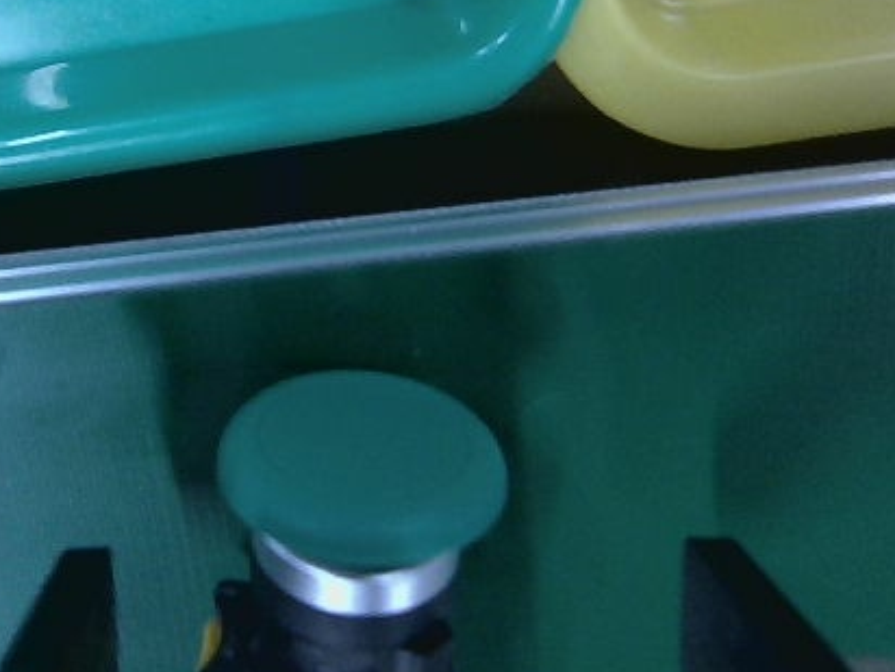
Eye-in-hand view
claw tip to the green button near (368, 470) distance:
22 millimetres.
